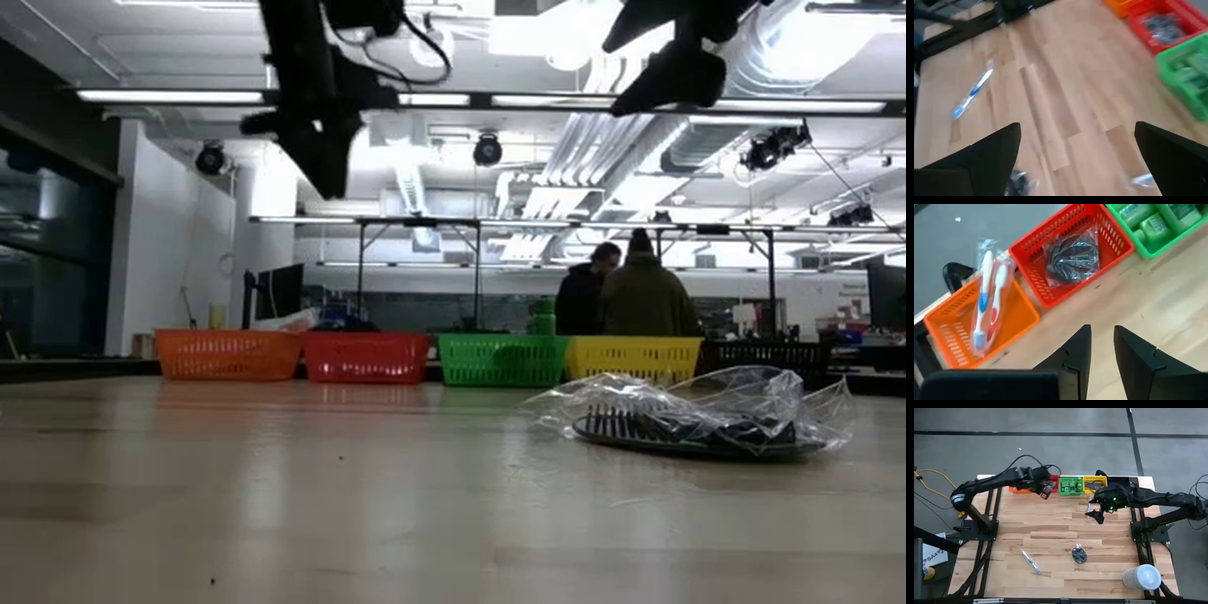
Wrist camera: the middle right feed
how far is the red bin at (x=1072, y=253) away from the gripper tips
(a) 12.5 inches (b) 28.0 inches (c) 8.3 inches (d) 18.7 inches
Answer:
c
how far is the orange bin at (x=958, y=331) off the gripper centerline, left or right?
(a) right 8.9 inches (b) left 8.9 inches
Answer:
b
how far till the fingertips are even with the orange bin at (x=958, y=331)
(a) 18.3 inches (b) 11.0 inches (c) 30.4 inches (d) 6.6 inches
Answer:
d
